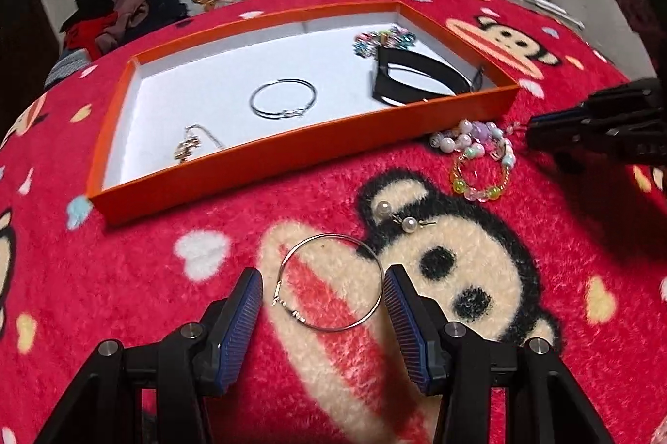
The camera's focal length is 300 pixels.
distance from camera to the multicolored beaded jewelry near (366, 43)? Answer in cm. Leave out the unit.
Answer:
25.6
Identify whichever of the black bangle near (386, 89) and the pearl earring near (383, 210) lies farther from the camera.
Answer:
black bangle
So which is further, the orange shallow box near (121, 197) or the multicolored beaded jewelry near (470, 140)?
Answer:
multicolored beaded jewelry
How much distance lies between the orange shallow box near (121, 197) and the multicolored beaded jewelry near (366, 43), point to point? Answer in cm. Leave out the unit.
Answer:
24.1
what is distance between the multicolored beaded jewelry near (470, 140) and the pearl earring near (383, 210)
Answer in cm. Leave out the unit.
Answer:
8.7
